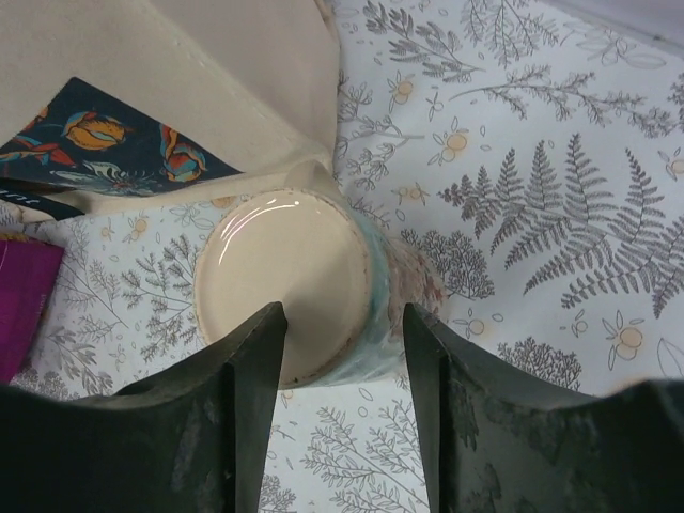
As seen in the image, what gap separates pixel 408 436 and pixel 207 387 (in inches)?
8.32

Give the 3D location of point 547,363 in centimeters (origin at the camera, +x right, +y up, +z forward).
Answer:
(11.6, -5.9, 23.9)

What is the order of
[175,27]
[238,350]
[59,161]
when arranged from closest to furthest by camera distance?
[238,350] → [175,27] → [59,161]

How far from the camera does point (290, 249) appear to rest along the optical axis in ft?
0.501

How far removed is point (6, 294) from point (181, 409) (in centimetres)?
38.8

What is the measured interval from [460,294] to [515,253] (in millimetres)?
42

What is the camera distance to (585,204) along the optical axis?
24.6cm

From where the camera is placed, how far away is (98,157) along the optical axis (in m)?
0.227

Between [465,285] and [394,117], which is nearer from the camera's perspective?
[465,285]

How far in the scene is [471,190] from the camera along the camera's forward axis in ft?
0.887

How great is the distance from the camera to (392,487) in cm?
25.6

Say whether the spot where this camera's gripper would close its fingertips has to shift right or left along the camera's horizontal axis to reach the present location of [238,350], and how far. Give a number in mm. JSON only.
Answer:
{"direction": "left", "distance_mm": 23}

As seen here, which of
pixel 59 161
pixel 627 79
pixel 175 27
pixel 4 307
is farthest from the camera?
pixel 4 307

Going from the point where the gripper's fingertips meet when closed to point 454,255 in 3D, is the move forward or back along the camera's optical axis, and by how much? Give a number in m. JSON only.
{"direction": "forward", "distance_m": 0.118}

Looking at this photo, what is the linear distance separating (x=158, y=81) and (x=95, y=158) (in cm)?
6.1

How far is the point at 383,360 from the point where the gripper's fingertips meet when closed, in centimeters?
4.4

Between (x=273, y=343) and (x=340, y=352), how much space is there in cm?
2.6

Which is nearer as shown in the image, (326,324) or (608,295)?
(326,324)

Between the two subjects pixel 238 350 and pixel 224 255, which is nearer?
pixel 238 350

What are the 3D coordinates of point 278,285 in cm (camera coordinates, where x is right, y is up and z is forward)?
(-2.5, -0.9, 15.2)

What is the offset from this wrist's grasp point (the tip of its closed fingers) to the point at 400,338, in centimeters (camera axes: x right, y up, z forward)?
(2.5, -1.3, 2.8)

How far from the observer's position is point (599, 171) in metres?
0.246

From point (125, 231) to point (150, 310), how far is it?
0.260 ft

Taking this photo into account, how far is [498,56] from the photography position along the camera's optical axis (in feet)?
0.916

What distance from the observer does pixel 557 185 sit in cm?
25.3

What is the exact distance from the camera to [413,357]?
0.131 metres

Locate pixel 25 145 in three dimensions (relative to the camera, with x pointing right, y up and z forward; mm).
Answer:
(-157, 56, 202)
